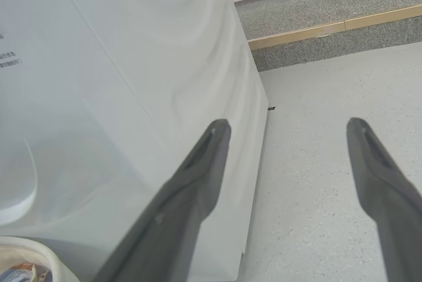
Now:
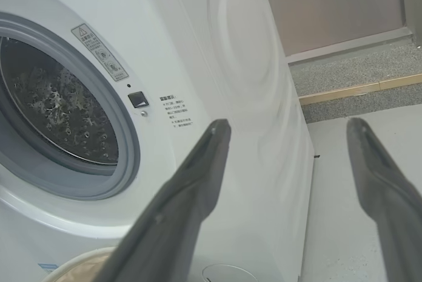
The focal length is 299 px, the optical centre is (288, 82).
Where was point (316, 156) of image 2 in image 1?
[271, 108]
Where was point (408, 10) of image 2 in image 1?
out of view
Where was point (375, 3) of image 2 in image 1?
out of view
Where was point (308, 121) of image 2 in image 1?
[261, 68]
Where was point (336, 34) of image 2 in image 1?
out of view
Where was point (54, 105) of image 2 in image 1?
out of view
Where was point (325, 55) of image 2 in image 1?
out of view
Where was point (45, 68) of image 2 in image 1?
out of view
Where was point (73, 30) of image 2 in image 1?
out of view
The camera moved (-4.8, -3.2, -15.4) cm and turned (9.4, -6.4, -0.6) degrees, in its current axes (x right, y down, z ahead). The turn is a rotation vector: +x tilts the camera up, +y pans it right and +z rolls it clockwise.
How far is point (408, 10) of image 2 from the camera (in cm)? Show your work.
In image 1: out of view, so can't triangulate
Depth ≈ 121.5 cm
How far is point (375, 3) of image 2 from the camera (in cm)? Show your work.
In image 1: out of view, so can't triangulate
Depth ≈ 129.6 cm
